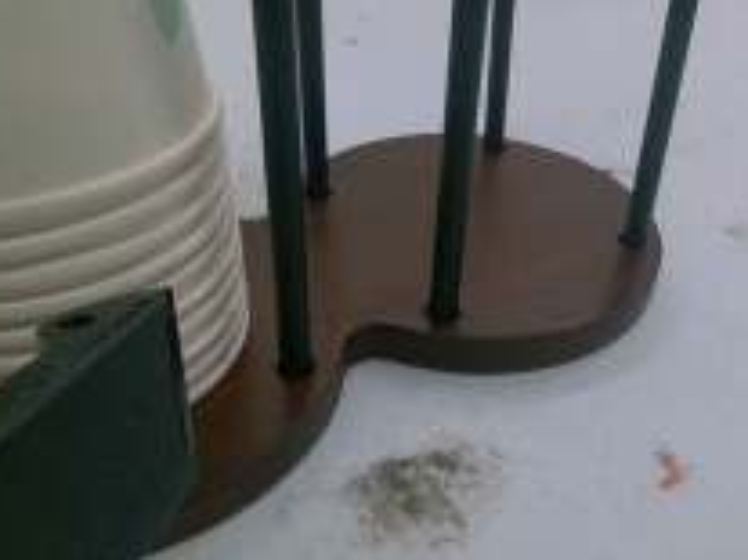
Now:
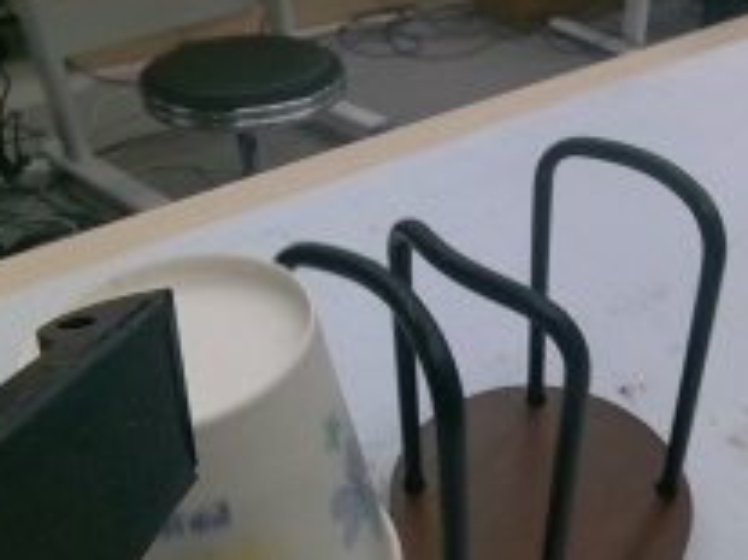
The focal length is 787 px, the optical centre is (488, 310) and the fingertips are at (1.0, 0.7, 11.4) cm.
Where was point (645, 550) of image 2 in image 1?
[587, 287]
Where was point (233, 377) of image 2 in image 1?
out of view
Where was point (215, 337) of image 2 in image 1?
out of view
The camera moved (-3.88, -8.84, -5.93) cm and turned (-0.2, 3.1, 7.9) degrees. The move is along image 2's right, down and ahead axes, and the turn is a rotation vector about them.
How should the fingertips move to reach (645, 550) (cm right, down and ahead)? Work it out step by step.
Same point in image 1: (587, 287)
Lens distortion: small
Corrected for the turn = (587, 287) rotated by (0.2, -3.1, -7.9) degrees = (540, 274)
Disparity in y = 274 − 550 = -276 px
Pixels from centre = 274 − 310 = -36 px
Depth = (focal length × move down − pixels from centre × move ahead) ÷ disparity = (787 × (-8.84) − (-36) × (-5.93)) ÷ (-276) = (-6957.08 − 213.48) ÷ (-276) = -7170.56 ÷ (-276) = 26.0 cm
Right of the camera = (x − centre x) × depth ÷ focal length = (645 − 488) × 26.0 ÷ 787 = 5.2 cm
Down from the camera = (y − centre y) × depth ÷ focal length = (550 − 310) × 26.0 ÷ 787 = 7.9 cm
Offset = (right, down, depth) − fingertips = (5.2, 7.9, 26.0) − (1.0, 0.7, 11.4) = (4.2, 7.2, 14.6) cm
Between the fingers? no
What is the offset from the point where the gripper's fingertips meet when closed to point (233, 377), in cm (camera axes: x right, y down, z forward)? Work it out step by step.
Same point in image 1: out of view, so can't triangulate
Depth ≈ 14.1 cm
Right of the camera = (x − centre x) × depth ÷ focal length = (233 − 488) × 14.1 ÷ 787 = -4.6 cm
Down from the camera = (y − centre y) × depth ÷ focal length = (377 − 310) × 14.1 ÷ 787 = 1.2 cm
Offset = (right, down, depth) − fingertips = (-4.6, 1.2, 14.1) − (1.0, 0.7, 11.4) = (-5.6, 0.5, 2.7) cm
Between the fingers? no
